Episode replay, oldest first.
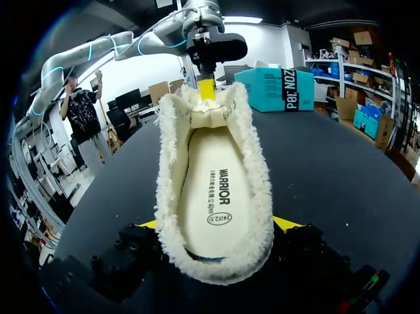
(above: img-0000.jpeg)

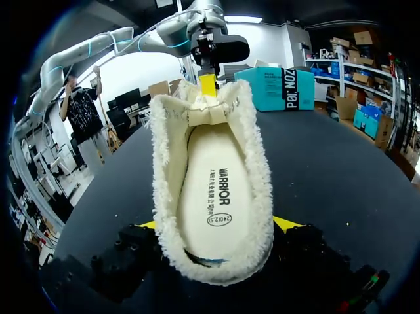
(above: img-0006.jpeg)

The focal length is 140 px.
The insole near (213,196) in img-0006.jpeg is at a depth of 0.108 m.
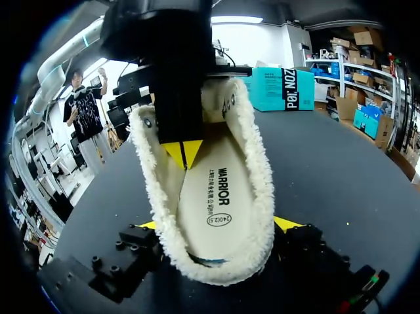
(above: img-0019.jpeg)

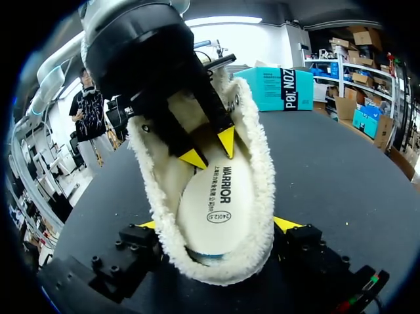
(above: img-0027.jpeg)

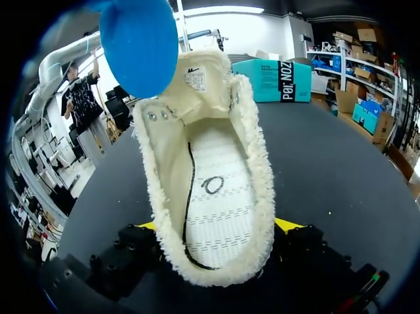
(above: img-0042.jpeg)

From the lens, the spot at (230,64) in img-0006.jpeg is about 2.484 m away.
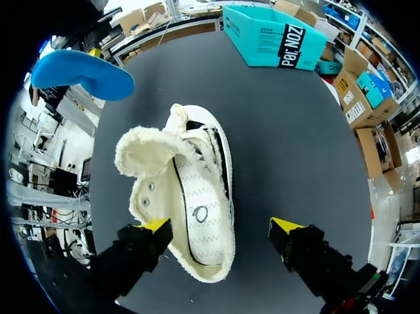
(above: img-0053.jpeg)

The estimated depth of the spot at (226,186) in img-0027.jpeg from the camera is 0.115 m.
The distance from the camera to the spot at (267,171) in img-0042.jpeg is 0.077 m.
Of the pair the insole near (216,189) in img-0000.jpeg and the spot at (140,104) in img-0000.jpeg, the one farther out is the spot at (140,104) in img-0000.jpeg.
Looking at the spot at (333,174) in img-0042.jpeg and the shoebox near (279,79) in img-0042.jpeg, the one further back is the shoebox near (279,79) in img-0042.jpeg.
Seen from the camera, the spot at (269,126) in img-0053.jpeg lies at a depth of 0.235 m.
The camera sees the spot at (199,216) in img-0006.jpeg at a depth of 0.093 m.
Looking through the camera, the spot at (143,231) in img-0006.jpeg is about 0.067 m away.
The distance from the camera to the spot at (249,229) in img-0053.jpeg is 0.192 m.
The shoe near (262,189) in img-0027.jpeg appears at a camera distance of 0.078 m.
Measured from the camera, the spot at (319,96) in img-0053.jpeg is 0.252 m away.
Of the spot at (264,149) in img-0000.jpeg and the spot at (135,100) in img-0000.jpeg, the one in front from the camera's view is the spot at (264,149) in img-0000.jpeg.
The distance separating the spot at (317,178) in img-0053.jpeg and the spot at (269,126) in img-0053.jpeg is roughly 0.130 m.
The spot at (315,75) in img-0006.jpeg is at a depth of 2.053 m.
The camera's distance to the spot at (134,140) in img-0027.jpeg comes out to 0.100 m.
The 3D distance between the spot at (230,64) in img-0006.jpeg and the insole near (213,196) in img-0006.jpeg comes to 3.351 m.
